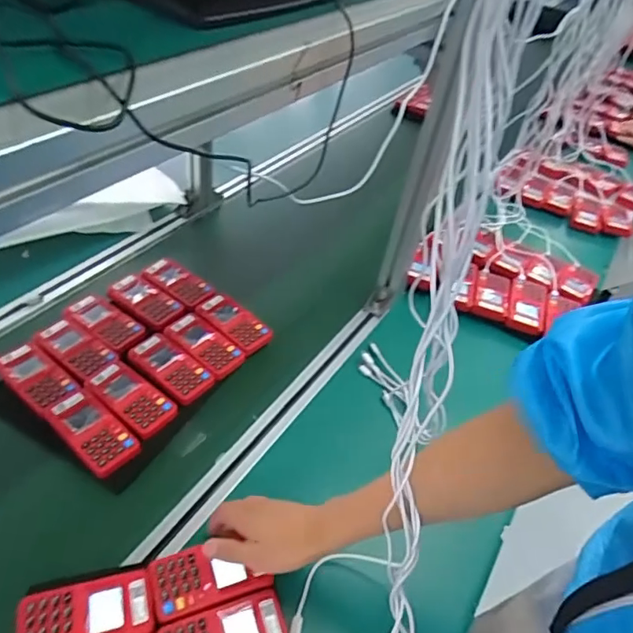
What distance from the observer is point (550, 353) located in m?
0.361

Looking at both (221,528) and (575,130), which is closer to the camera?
(221,528)

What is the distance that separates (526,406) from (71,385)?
21.80 inches

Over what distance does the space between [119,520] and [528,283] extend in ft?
2.599

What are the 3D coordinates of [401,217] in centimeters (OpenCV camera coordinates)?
(13.7, -15.9, 84.7)

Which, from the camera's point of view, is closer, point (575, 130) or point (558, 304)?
point (558, 304)

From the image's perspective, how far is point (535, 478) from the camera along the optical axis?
1.373 feet

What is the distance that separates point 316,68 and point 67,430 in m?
0.493

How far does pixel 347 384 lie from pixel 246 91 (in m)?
0.506

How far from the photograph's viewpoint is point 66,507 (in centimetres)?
55.3

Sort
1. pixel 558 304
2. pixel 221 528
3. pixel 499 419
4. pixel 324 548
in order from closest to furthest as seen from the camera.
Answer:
pixel 499 419 < pixel 324 548 < pixel 221 528 < pixel 558 304

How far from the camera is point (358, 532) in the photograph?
0.478 m

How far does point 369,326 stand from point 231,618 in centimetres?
51.8

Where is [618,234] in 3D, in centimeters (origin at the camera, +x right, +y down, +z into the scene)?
(65.9, -17.6, 116.2)

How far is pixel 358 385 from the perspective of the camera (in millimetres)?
783

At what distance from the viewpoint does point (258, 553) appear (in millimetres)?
488

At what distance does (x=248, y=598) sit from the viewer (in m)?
0.508

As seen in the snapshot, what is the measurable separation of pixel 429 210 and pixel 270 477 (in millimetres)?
497

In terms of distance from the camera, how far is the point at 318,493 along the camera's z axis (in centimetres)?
65.3

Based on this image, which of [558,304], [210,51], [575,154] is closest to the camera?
[210,51]

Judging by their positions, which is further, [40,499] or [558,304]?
[558,304]

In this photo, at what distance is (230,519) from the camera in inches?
21.11

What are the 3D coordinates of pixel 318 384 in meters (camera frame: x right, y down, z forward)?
(0.003, 0.104, 0.768)
